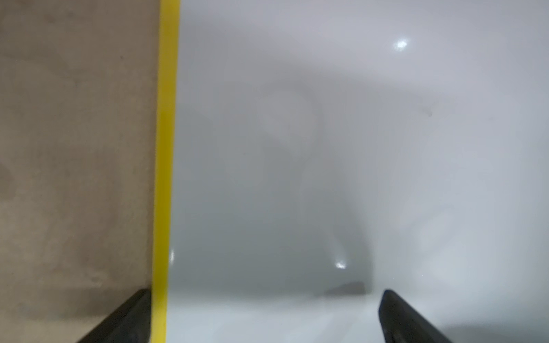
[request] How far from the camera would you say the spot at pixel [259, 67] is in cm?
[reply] 7.3 cm
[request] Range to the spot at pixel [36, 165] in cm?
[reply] 7.2 cm
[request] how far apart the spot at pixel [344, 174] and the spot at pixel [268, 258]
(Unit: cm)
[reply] 4.1 cm
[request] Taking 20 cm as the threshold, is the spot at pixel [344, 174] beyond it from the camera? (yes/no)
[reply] no
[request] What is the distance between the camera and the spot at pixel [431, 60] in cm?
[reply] 7.8 cm
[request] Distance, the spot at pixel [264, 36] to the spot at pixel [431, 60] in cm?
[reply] 5.6 cm
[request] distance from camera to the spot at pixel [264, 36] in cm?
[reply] 7.1 cm
